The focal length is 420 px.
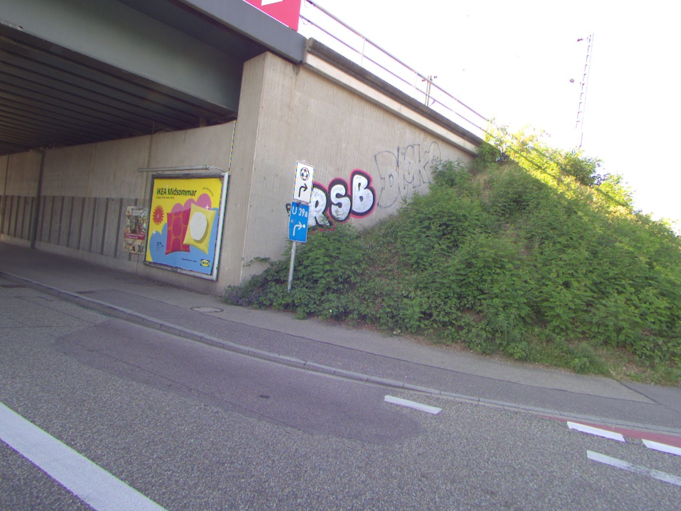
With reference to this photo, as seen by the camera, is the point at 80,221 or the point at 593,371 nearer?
the point at 593,371

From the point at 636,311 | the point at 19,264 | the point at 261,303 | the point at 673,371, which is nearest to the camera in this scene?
the point at 673,371

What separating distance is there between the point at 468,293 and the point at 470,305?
24cm

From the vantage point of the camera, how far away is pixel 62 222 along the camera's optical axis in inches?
713

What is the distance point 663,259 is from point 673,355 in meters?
2.87

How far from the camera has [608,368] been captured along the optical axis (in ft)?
23.8

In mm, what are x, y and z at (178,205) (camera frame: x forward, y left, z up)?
(12425, 4694, 1408)

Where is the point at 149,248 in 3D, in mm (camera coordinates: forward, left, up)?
(13262, 5917, 211)

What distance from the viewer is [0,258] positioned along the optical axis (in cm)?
1527

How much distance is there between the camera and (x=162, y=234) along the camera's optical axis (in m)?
12.8

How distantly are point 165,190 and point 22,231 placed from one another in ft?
43.3

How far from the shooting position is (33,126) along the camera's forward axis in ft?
56.7

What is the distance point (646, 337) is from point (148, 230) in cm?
1341

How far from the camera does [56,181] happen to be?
18.8m

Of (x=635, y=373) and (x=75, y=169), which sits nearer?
(x=635, y=373)

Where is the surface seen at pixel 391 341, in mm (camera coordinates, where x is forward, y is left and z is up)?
(7803, -970, -1551)

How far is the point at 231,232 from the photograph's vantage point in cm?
1094

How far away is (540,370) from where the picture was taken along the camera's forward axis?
7.11m

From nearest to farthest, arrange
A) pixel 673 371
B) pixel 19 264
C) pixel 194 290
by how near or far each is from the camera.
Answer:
pixel 673 371 → pixel 194 290 → pixel 19 264

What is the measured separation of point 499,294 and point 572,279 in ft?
5.28

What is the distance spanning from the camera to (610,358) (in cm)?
761

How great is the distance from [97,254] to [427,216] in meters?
12.2

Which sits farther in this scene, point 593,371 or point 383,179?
point 383,179
